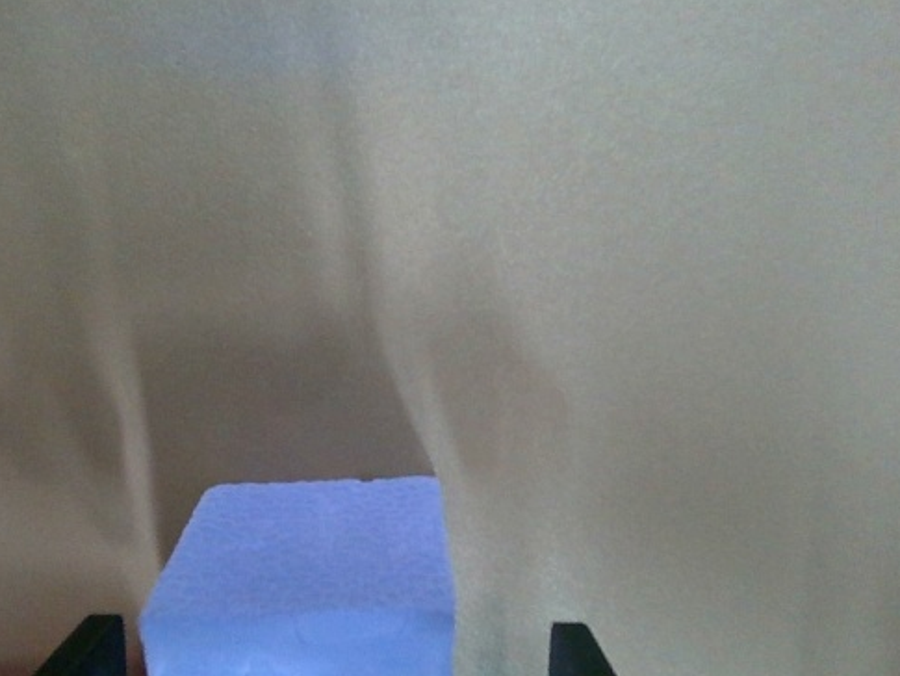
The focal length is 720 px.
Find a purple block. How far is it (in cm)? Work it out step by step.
Pixel: (297, 619)
Edges: (148, 658), (452, 650)
Span in the image = √((452 − 148)² + (658 − 650)²) = 304 px
Actual span ≈ 5.2 cm
Depth = focal length × actual span ÷ span in the image = 720 × 5.2 ÷ 304 = 12.3 cm
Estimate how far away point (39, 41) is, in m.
0.154
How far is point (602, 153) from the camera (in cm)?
16.0
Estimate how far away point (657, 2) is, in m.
0.153
